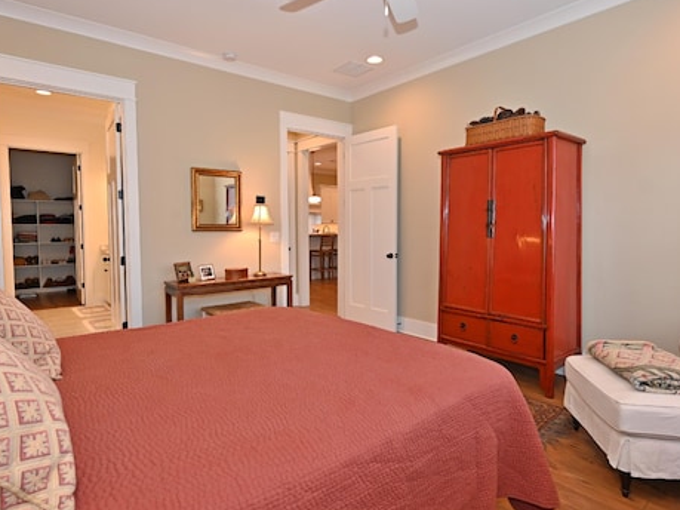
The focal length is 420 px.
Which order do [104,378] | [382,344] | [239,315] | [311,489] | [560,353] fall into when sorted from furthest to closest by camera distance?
[560,353]
[239,315]
[382,344]
[104,378]
[311,489]

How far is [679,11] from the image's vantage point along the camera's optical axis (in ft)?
8.80

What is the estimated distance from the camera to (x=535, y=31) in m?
3.39

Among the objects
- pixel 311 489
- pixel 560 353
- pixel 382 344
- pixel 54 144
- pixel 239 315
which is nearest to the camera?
pixel 311 489

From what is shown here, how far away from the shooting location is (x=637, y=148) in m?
2.91

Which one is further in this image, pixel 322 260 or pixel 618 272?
pixel 322 260

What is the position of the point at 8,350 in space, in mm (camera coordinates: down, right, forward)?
(221, -771, 981)

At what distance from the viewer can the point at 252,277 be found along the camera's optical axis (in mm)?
4119

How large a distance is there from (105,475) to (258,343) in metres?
1.01

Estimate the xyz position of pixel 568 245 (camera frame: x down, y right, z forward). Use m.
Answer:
(-0.07, 1.70, 3.06)

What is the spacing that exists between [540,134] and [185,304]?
341 centimetres

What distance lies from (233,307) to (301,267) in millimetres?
1809

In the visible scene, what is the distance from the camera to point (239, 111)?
4243mm

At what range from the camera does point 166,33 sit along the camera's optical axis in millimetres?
3537

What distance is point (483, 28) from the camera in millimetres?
3470

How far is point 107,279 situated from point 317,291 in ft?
11.4

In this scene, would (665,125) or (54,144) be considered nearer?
(665,125)

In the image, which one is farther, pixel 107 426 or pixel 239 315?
pixel 239 315

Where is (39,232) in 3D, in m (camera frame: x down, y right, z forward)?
(-0.39, -5.04, 7.03)

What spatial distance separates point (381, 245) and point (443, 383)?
3203 mm

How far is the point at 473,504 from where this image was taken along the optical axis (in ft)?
4.34

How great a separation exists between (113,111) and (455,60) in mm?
3223

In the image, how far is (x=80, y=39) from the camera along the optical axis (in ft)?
11.1
